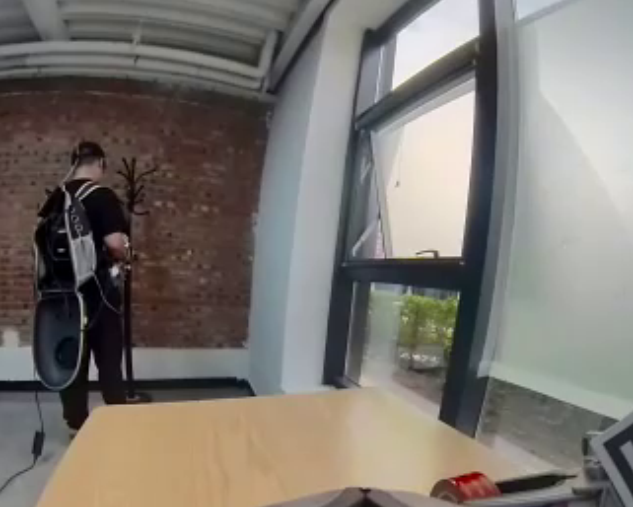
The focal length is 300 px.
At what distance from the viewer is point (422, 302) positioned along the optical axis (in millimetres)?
1296

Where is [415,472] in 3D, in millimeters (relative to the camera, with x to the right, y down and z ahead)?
(129, 290, 311)

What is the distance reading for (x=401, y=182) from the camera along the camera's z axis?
4.961 ft

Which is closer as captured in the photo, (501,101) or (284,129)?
(501,101)

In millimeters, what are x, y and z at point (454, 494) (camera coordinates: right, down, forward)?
(118, 204, 182)

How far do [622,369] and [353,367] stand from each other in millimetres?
1394

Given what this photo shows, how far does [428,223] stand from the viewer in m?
1.296

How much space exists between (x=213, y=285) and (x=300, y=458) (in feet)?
7.626

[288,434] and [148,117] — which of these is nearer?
[288,434]

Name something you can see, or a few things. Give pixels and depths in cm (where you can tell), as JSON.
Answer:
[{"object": "person", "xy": [101, 210]}, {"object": "brick wall", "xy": [194, 231], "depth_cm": 248.2}]

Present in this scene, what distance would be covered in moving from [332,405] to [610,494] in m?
0.503

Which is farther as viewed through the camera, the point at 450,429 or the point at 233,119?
the point at 233,119

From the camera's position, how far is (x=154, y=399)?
201.9 cm

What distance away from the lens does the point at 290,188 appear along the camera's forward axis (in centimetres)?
177.2

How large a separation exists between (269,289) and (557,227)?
164.9 centimetres

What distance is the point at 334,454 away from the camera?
1.184 feet

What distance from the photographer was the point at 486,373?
76.8cm

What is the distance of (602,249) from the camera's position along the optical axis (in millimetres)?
559
